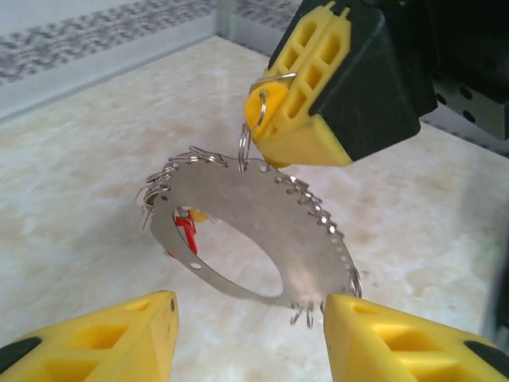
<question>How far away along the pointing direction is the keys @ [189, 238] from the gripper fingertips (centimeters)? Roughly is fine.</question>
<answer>Something like 10 cm.</answer>
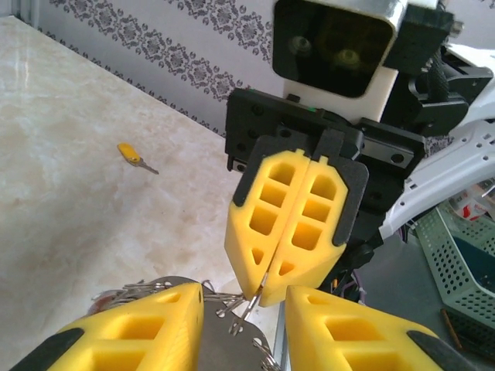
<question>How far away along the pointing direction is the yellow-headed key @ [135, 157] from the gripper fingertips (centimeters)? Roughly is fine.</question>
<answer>Something like 40 cm.</answer>
